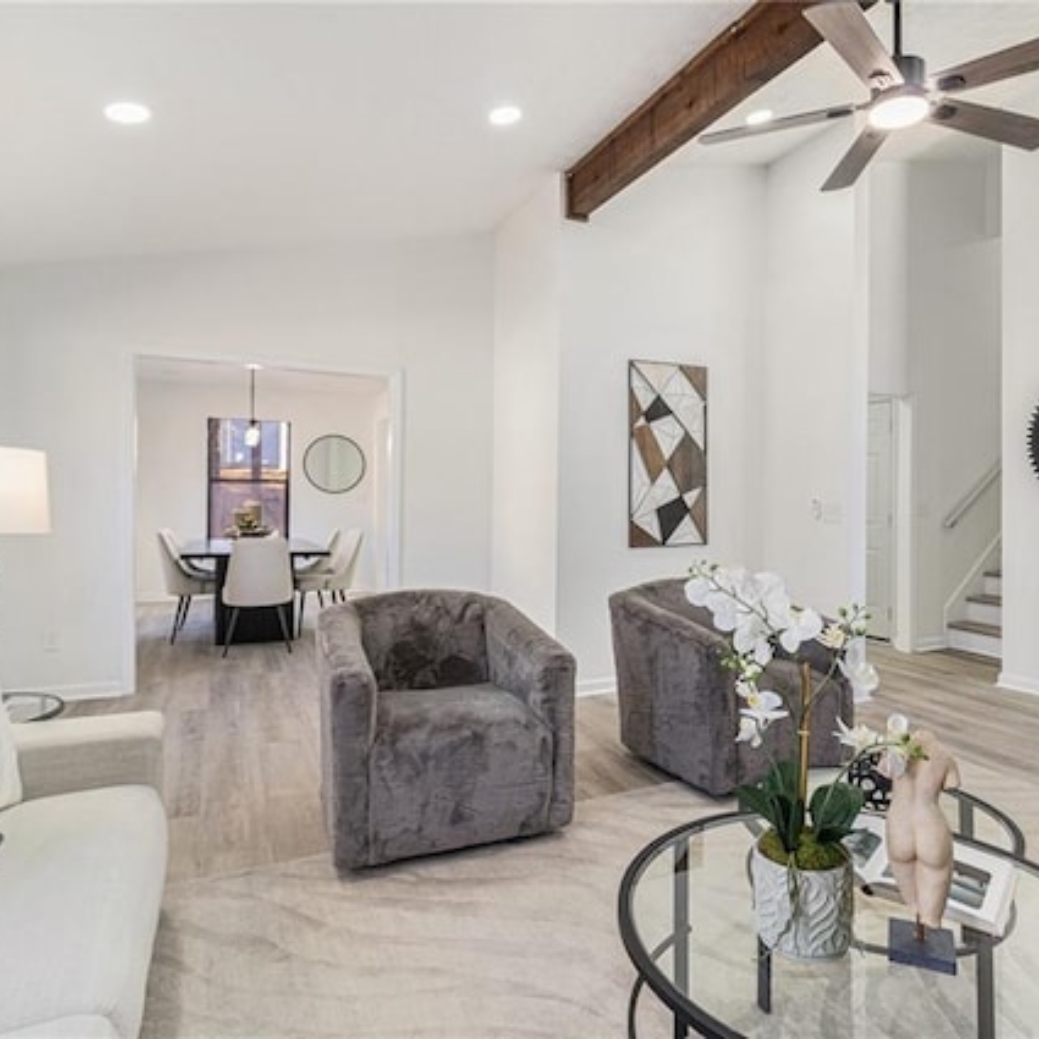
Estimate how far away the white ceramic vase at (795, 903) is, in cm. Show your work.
Endpoints: (754, 846), (845, 953)
True size ≈ 26.4 cm
Apparent size = √((845 − 754)² + (953 − 846)²) = 140 px
Focal length ≈ 770 px
Distance from the camera = focal length × true size / apparent size = 770 × 26.4 / 140 = 145.2 cm
